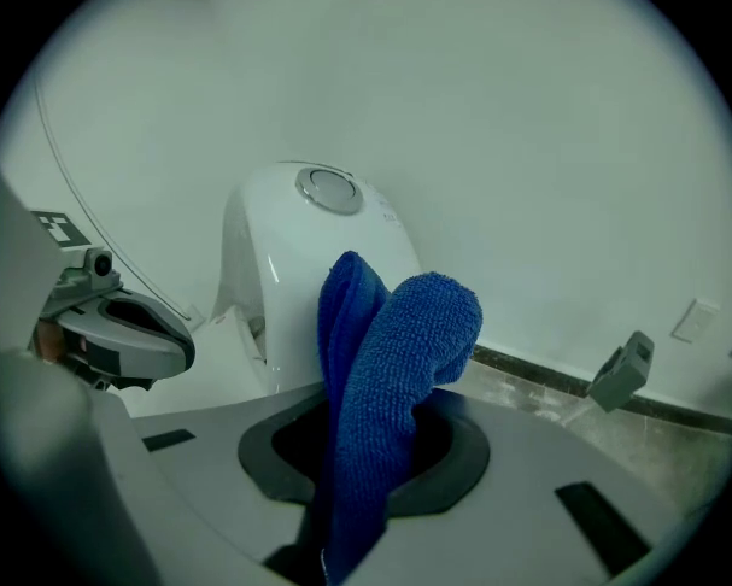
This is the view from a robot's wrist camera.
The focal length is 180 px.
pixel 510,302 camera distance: 15.0 in.
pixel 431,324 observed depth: 2.9 in.
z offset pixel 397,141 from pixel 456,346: 10.6 in.
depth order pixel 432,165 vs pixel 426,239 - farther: Pixel 426,239.
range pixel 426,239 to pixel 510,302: 10.4 in.
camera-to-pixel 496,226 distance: 12.9 in.
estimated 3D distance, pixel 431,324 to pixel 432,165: 16.0 in.
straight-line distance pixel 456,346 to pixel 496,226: 15.1 in.
